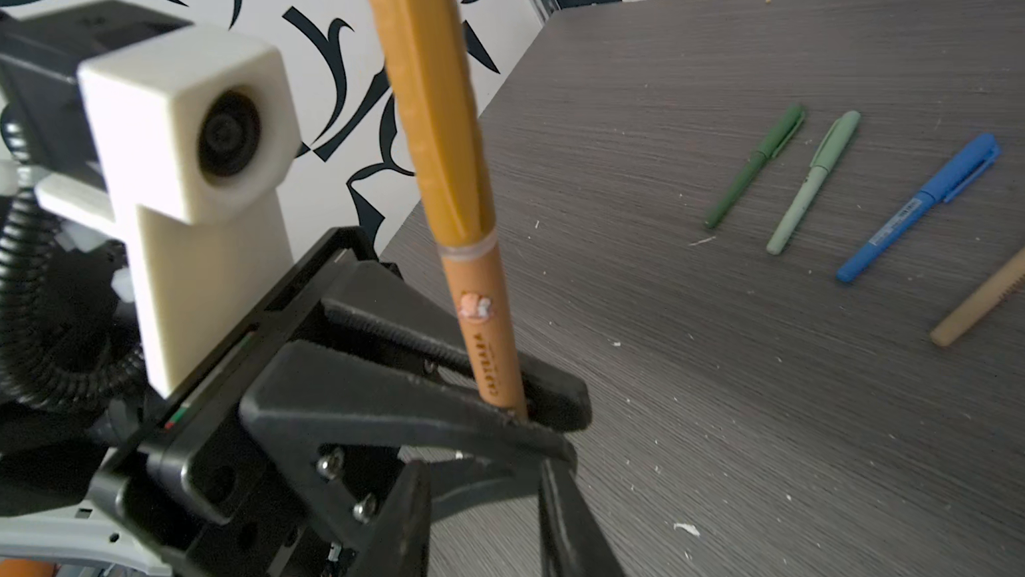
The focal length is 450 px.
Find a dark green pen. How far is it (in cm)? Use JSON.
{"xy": [783, 130], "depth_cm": 40.9}
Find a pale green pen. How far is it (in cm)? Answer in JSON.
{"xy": [837, 138], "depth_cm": 37.3}
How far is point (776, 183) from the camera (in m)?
0.394
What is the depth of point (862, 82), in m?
0.400
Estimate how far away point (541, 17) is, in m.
0.845
